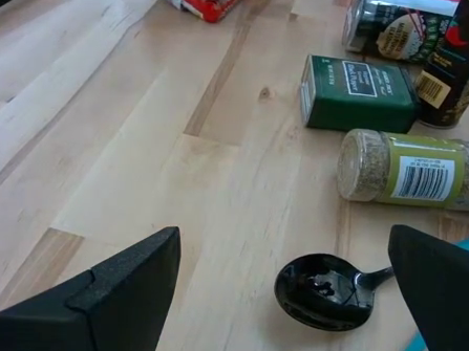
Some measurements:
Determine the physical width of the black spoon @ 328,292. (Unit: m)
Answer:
About 0.037 m across.
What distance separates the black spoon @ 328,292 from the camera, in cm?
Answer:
Around 16.0 cm.
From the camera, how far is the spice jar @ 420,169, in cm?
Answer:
Around 19.5 cm.
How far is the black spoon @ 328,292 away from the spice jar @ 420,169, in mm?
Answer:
Close to 91 mm.
